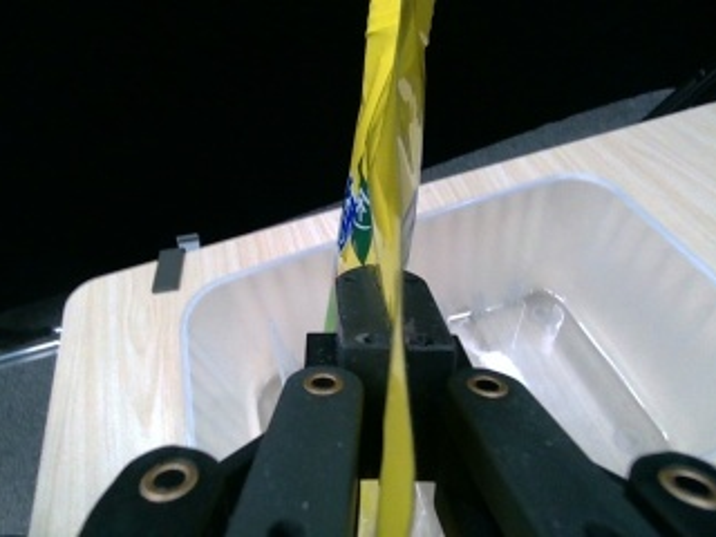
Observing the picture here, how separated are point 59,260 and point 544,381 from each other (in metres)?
0.976

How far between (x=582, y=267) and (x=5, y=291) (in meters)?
1.110

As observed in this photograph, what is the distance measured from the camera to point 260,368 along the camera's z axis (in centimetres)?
30.0

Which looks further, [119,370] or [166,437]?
[119,370]

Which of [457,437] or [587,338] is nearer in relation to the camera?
[457,437]

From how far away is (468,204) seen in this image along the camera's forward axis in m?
0.268

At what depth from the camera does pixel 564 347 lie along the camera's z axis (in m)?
0.305

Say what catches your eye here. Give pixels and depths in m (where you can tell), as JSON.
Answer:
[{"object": "pouch", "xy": [388, 144]}, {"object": "tub", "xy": [658, 325], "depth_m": 0.256}]

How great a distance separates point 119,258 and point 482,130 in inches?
32.60

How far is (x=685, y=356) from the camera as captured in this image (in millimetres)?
245

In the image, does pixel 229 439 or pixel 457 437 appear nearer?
pixel 457 437

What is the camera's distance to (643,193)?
38.6cm

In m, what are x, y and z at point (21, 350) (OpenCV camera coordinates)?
(-0.840, 0.204, 1.157)

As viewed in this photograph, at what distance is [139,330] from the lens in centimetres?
34.9

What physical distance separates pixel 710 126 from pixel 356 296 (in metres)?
0.468

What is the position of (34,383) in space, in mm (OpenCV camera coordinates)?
(-759, 271, 1090)

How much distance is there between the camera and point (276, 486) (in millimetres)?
51

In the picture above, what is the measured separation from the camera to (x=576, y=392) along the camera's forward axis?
286mm
